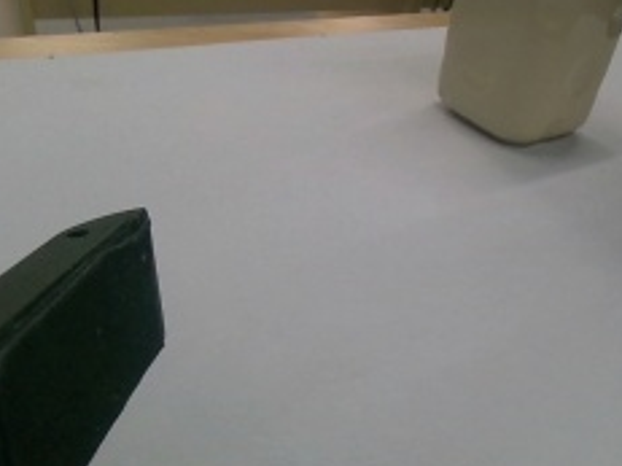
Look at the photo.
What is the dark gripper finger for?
It is used to grasp and hold objects.
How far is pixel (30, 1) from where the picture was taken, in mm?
~1451 mm.
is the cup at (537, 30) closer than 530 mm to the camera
Yes.
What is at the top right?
A cream container, possibly a cup
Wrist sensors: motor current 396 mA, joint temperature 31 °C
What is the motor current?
396 mA
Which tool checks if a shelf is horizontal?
A spirit level
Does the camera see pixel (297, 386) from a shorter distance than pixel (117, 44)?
Yes.
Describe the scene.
A pale, plain work surface fills most of the view, with a light wooden strip along its far edge. A cream, rounded-corner object stands at the top right, casting a soft shadow. A dark gripper finger reaches in from the lower left.
